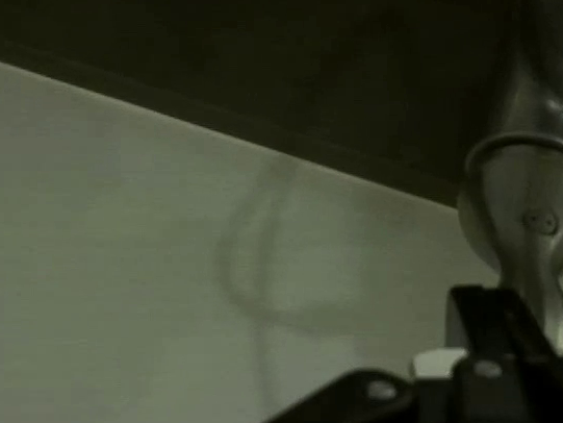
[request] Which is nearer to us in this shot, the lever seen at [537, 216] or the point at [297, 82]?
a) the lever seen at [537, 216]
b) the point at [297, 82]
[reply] a
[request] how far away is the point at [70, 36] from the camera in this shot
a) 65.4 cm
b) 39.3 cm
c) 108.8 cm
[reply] b
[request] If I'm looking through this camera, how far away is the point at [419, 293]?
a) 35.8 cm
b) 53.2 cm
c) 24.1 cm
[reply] a
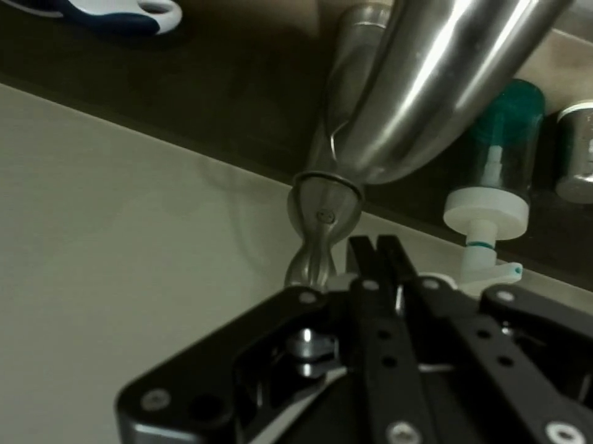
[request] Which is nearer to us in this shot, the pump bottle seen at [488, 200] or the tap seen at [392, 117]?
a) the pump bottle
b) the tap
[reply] b
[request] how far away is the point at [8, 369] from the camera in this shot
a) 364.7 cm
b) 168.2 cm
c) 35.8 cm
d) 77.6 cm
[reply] c
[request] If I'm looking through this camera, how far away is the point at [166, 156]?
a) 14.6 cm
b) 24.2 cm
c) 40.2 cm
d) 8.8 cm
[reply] c
